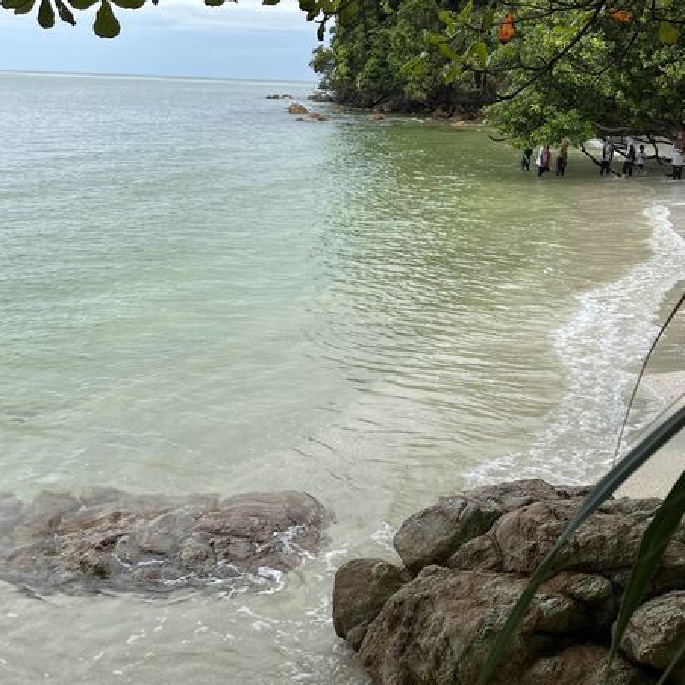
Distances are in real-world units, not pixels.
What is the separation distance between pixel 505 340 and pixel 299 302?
11.9ft

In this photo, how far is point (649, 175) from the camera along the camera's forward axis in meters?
29.8

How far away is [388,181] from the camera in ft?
96.4

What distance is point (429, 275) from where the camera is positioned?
16.1 meters

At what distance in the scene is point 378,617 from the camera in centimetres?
492

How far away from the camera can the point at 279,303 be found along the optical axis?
14.2m

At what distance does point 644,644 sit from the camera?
3803mm

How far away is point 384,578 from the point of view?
16.9 ft

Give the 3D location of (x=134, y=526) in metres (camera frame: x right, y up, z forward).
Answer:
(-1.49, -1.32, 6.88)

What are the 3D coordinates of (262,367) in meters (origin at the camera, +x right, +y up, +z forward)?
(-0.91, -0.29, 11.05)

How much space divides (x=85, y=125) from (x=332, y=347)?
55210 millimetres

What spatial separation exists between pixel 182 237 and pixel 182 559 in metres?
14.6

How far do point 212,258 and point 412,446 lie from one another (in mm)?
10395

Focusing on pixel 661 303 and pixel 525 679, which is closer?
pixel 525 679

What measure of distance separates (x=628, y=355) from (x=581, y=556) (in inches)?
276

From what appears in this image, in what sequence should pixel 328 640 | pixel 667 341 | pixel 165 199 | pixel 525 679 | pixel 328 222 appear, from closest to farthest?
1. pixel 525 679
2. pixel 328 640
3. pixel 667 341
4. pixel 328 222
5. pixel 165 199

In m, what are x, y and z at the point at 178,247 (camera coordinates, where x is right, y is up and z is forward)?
(-3.26, 1.88, 19.10)

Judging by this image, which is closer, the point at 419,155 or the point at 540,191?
the point at 540,191

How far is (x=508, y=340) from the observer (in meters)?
11.8

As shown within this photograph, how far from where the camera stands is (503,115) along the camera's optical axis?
28375 millimetres

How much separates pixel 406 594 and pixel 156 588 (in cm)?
209

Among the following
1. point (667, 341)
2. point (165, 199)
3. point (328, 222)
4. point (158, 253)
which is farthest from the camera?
point (165, 199)

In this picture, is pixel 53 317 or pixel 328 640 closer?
pixel 328 640
